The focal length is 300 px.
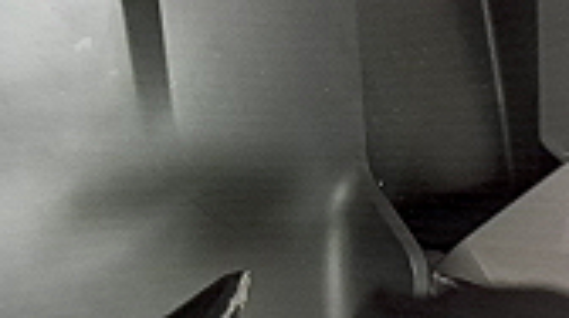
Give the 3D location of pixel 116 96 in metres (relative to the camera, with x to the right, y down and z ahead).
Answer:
(-0.082, -0.036, 0.151)

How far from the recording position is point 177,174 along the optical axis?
0.163 m

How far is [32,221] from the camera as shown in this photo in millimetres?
139

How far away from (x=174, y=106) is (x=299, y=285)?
131 mm

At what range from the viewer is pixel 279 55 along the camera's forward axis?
0.606 ft

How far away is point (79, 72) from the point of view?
145mm

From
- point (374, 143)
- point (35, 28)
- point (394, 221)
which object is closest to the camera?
point (35, 28)

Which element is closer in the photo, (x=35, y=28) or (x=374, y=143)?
(x=35, y=28)

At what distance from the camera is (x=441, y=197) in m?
0.275

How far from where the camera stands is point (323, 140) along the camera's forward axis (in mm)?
195

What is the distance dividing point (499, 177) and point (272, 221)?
24.4cm

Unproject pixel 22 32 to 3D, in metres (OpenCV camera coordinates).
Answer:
(-0.115, -0.061, 0.135)

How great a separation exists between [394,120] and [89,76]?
0.219 metres

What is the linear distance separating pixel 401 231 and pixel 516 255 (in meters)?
0.059

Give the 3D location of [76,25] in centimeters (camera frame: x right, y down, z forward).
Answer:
(-9.6, -6.8, 14.3)

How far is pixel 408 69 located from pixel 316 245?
0.566ft

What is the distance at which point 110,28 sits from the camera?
149 millimetres

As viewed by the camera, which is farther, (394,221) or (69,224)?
(394,221)

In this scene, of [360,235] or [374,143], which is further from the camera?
[374,143]

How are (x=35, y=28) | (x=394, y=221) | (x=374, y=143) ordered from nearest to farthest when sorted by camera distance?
(x=35, y=28), (x=394, y=221), (x=374, y=143)

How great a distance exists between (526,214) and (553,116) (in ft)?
0.593

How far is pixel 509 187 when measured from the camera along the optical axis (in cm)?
29.3

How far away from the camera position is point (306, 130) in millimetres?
191
